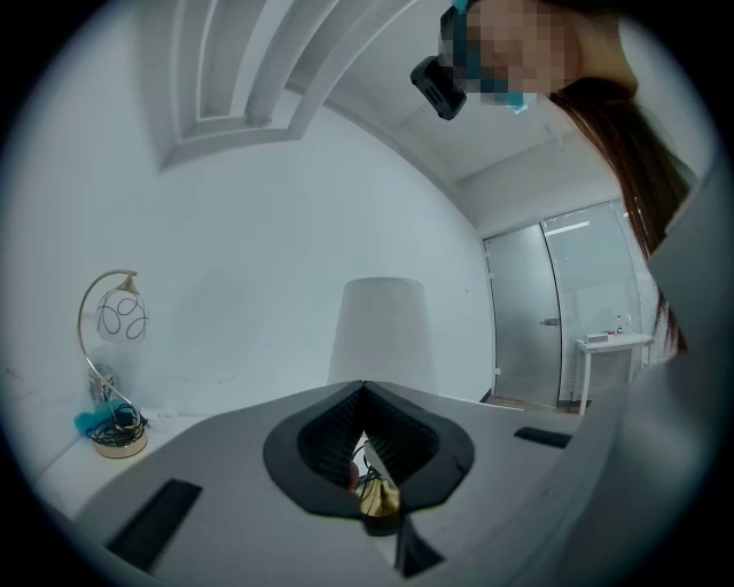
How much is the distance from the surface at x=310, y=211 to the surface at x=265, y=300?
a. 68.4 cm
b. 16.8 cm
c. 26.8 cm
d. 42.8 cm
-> d. 42.8 cm
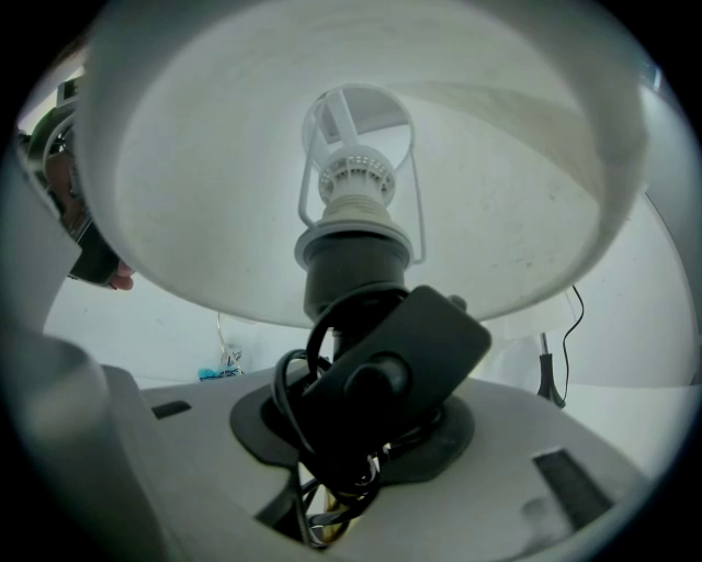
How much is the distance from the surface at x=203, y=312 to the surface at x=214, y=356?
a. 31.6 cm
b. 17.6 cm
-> b. 17.6 cm
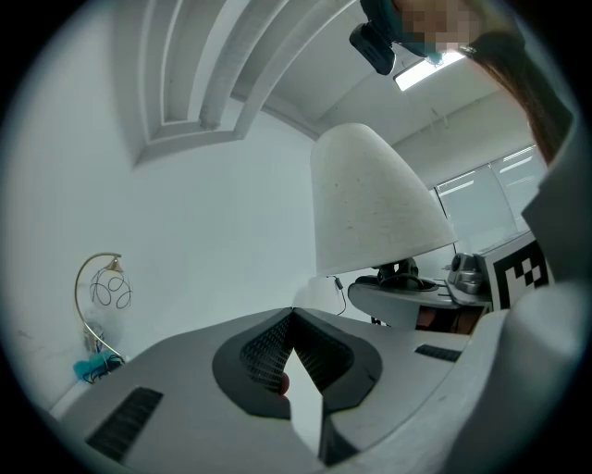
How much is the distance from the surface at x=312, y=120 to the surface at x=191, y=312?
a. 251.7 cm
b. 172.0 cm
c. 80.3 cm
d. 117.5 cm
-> a. 251.7 cm
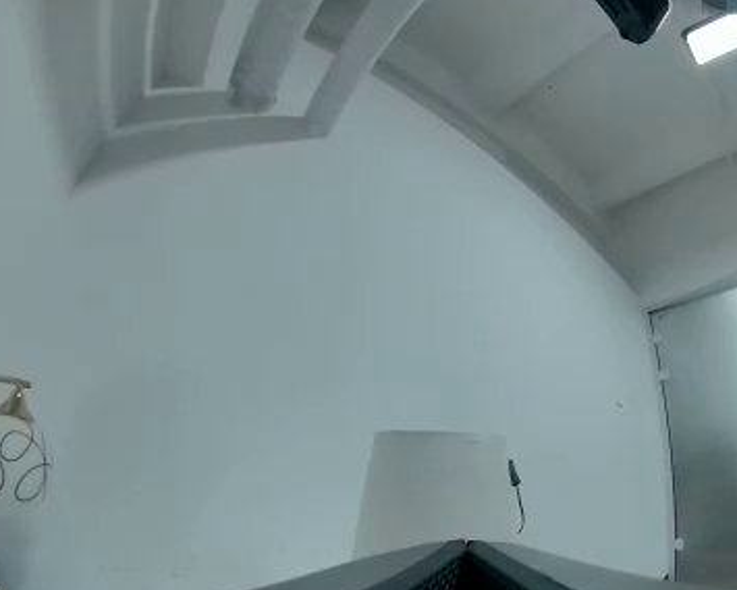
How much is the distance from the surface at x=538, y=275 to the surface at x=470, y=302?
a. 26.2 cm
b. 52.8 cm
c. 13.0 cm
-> b. 52.8 cm
